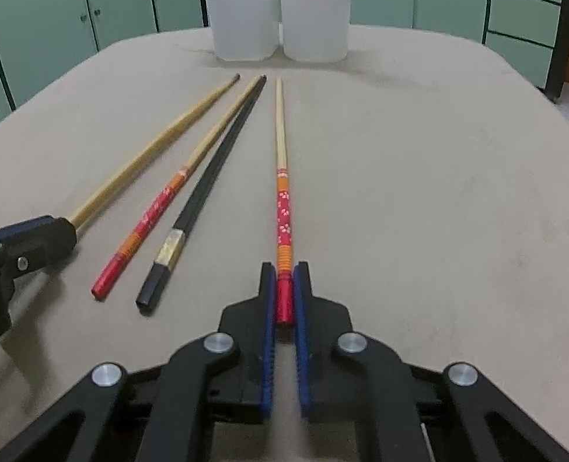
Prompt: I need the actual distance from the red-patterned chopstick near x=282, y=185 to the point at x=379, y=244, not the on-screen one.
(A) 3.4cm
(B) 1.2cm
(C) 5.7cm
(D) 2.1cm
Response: C

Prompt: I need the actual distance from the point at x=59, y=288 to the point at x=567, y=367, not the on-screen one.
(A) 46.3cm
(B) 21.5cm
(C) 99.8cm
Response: B

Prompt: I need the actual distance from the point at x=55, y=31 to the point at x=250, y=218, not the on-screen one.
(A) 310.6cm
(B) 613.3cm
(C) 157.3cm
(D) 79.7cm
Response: C

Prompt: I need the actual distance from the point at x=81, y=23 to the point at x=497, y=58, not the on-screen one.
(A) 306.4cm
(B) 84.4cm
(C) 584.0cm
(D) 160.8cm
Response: D

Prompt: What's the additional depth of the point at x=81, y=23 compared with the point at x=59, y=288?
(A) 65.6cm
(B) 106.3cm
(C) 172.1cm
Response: B

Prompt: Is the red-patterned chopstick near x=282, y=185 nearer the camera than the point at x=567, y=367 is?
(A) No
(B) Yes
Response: A

